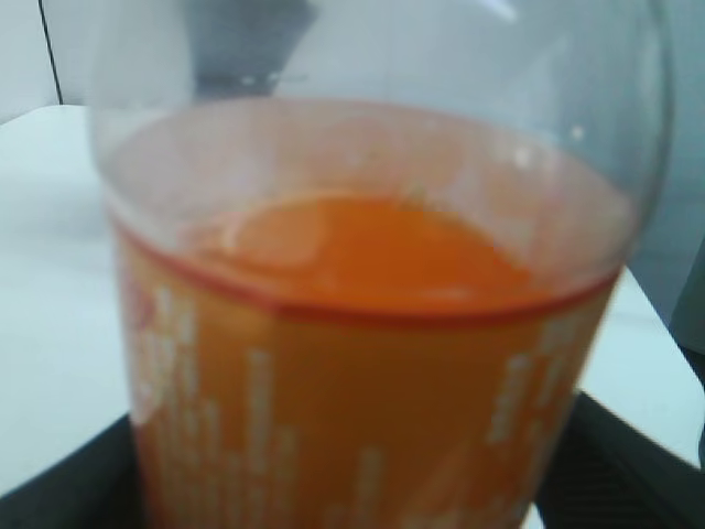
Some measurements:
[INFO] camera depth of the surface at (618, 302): 13.7 in
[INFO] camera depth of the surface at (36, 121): 23.9 in
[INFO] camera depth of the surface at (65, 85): 26.2 in
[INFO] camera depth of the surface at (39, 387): 10.8 in
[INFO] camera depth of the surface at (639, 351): 12.1 in
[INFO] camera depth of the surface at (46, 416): 10.2 in
